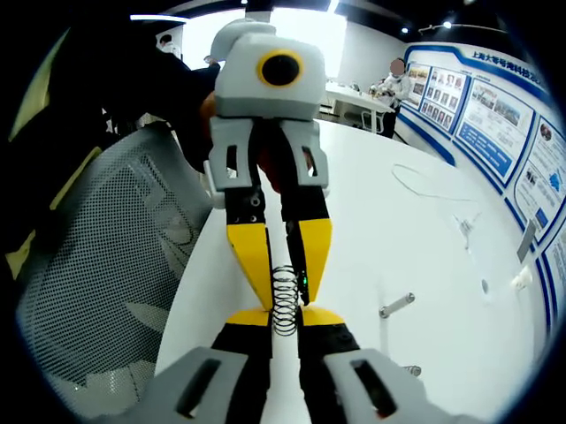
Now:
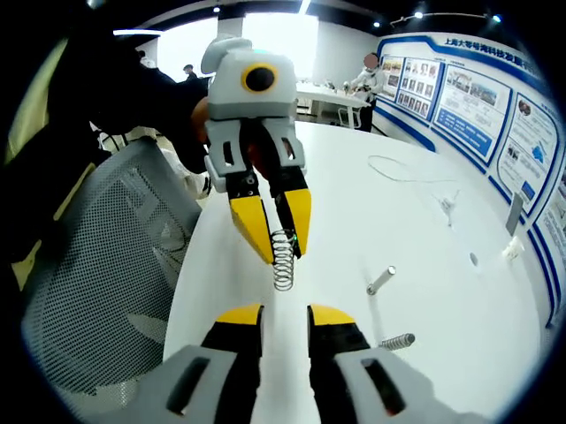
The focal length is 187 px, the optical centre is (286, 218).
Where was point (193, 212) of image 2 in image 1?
[204, 204]
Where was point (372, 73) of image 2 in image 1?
[398, 79]
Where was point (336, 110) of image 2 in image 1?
[359, 113]
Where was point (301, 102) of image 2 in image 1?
[324, 100]
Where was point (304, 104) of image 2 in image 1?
[327, 103]
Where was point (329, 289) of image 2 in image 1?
[341, 307]
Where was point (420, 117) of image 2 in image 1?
[442, 128]
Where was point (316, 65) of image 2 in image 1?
[342, 66]
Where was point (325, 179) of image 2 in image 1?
[347, 185]
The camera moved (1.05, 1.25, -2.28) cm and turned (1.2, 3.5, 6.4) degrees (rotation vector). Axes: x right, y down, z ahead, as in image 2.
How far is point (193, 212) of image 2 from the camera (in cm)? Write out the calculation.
In image 1: (204, 204)
Lens distortion: too large to triangulate
Depth ≈ 29.6 cm
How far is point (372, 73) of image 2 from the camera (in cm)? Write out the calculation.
In image 1: (398, 79)
Lens distortion: too large to triangulate
Depth ≈ 160.1 cm
